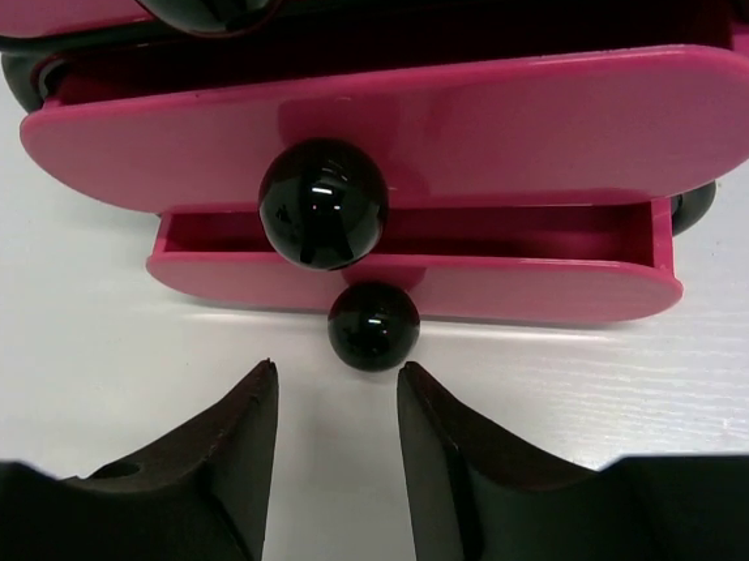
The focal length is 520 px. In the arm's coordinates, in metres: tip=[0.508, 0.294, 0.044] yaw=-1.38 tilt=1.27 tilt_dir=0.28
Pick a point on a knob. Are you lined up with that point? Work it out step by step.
Knob: at (325, 189)
Spot straight below the gripper: (379, 407)
Gap right in the image ≈ 0.015 m, ignoring height (the point only appears left of the landing spot because of the viewpoint)
Gap up in the image ≈ 0.025 m
Image right, in the arm's axes = (cos(yaw), sin(yaw)) = (cos(-1.38), sin(-1.38)) = (0.190, -0.982)
Image up, in the arm's axes = (-sin(yaw), cos(yaw)) = (0.982, 0.190)
Move = gap right × image right + gap up × image up = 0.015 × (0.190, -0.982) + 0.025 × (0.982, 0.190) = (0.027, -0.010) m
Target = tip + move = (0.508, 0.294) + (0.027, -0.010) = (0.535, 0.284) m
Distance to move = √(0.027² + (-0.010)²) = 0.029 m
Lined up (within 0.02 m)? 0.029 ≥ 0.02, so no
